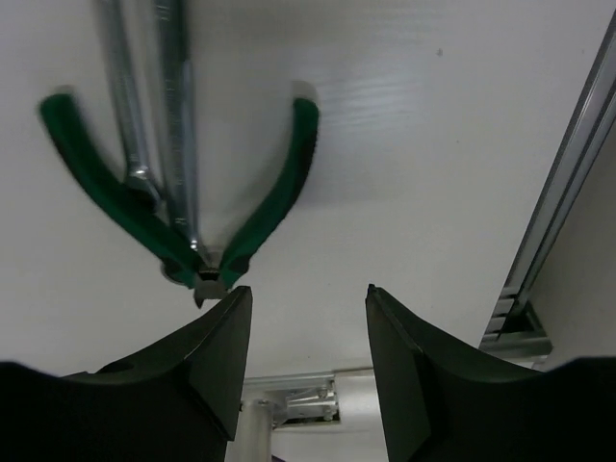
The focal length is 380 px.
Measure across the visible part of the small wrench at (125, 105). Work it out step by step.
True size ≈ 1.2 cm
Edge pixels: (113, 108), (139, 103)
Size in pixels = sqrt((139 - 113)^2 + (108 - 103)^2) = 26 px
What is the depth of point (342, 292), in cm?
28.6
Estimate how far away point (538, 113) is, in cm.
18.4
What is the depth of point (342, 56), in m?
0.162
